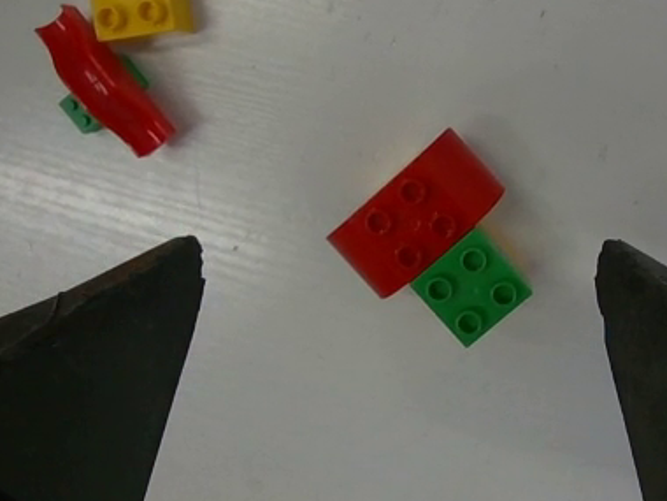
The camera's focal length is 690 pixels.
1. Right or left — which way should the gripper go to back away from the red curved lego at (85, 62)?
right
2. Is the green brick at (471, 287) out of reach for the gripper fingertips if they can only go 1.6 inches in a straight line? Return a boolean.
true
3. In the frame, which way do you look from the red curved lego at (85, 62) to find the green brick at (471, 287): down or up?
down
